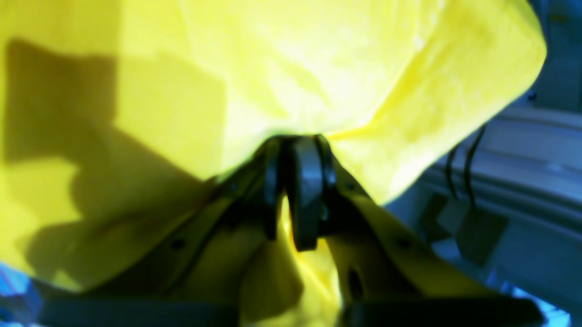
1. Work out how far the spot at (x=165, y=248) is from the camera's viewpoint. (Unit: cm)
6.0 cm
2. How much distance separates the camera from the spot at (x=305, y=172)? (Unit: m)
0.090 m
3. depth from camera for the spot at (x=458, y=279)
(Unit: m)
0.057 m
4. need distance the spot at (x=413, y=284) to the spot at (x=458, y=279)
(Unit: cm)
1.2 cm
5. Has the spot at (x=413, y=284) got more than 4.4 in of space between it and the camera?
no
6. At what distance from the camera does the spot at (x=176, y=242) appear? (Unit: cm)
6.2 cm
